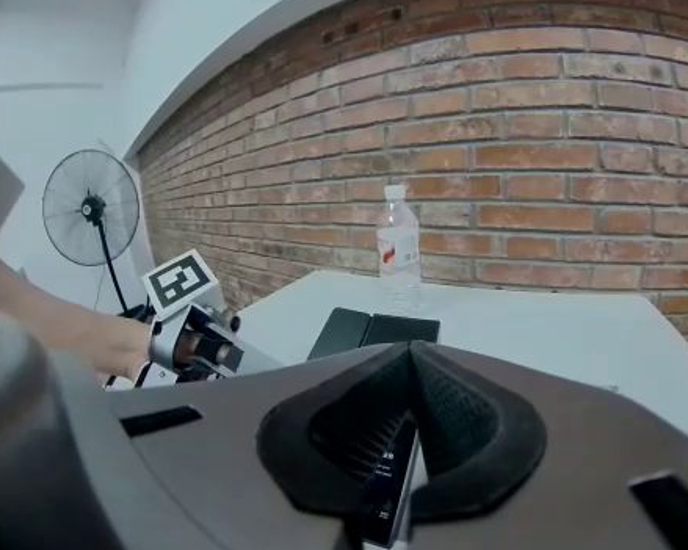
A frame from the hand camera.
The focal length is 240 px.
### What's the distance to pixel (554, 137) from the camera position?
1) 0.155 m 2) 0.261 m
2

### I'm trying to tell which is farther from the camera, pixel (416, 99) or pixel (596, 135).
1) pixel (596, 135) 2) pixel (416, 99)
2

### How far does the camera sit from pixel (400, 112)?
1) 0.757 m 2) 0.225 m 3) 0.413 m 4) 1.388 m
3

### What's the depth to pixel (544, 210)?
1) 0.103 m 2) 0.220 m 3) 0.150 m 4) 0.321 m
4

### Distance of pixel (444, 18) from the lens?
1) 0.276 m 2) 1.092 m 3) 0.139 m 4) 0.549 m
1

### Please report the distance between the lens and pixel (389, 318).
1) 0.112 m 2) 0.244 m
2

